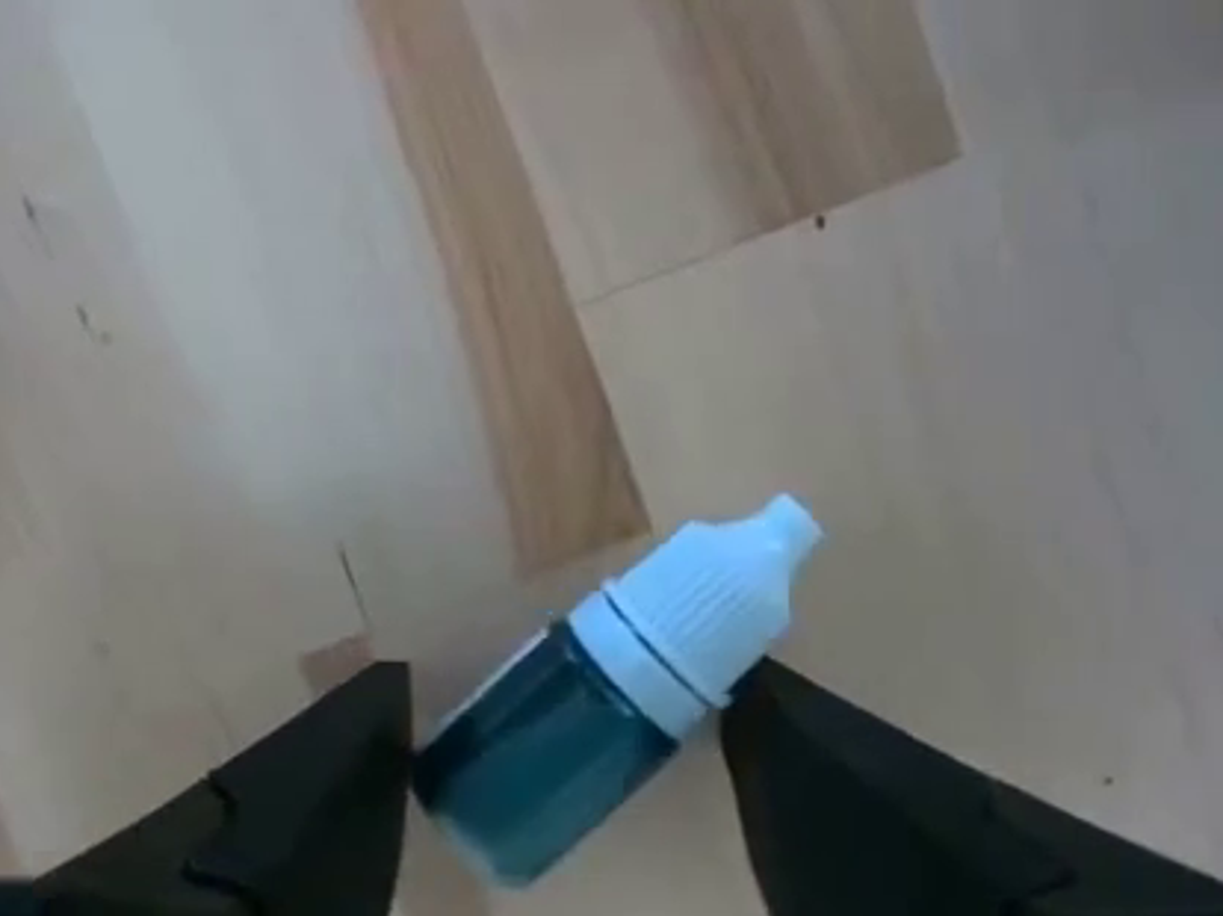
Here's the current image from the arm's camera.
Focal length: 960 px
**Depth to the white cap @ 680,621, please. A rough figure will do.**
About 9 cm

